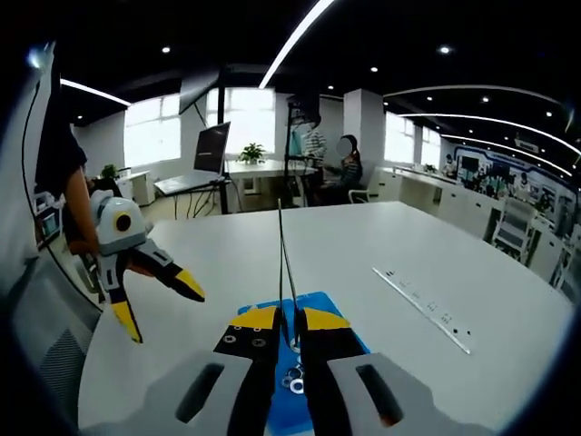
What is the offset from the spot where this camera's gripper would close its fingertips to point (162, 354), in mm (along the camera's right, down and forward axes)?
(-180, 119, 42)

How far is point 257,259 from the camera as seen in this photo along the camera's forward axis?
0.418 metres

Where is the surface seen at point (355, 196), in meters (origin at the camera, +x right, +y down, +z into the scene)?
(0.716, -0.281, 2.058)

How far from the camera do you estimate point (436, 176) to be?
125.34 inches

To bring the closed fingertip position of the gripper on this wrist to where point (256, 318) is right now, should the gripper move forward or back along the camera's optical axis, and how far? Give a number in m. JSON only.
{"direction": "back", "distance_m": 0.038}

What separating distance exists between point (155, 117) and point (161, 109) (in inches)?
9.08

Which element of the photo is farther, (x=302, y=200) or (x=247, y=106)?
(x=247, y=106)

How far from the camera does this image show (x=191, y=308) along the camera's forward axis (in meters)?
0.263

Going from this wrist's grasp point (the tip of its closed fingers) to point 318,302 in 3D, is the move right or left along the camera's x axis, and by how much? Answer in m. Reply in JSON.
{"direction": "right", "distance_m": 0.033}

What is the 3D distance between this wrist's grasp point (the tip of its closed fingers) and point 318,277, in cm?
24.8

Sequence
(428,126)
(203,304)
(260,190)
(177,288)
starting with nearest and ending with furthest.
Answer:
1. (177,288)
2. (203,304)
3. (260,190)
4. (428,126)

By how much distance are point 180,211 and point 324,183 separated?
247.9cm

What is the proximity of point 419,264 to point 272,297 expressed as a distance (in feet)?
1.168

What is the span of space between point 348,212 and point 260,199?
8.206ft

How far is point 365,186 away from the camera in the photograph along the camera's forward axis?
2.226m

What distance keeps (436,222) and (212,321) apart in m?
0.884

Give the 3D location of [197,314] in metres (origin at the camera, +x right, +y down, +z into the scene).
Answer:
(-0.150, 0.148, 0.253)

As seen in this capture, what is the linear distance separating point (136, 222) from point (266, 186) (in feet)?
9.228

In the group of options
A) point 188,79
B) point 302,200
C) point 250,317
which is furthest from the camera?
point 302,200

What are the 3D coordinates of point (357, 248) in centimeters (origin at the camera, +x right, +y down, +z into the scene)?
(16.9, 6.9, 47.1)

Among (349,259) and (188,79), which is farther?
(188,79)

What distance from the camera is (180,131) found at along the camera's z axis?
3490 mm

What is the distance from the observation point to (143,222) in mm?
206

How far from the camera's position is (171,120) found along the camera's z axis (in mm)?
3318

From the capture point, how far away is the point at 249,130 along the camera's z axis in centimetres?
388.2

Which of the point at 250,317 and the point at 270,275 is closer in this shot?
the point at 250,317

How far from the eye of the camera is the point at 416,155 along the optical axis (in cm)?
483.2
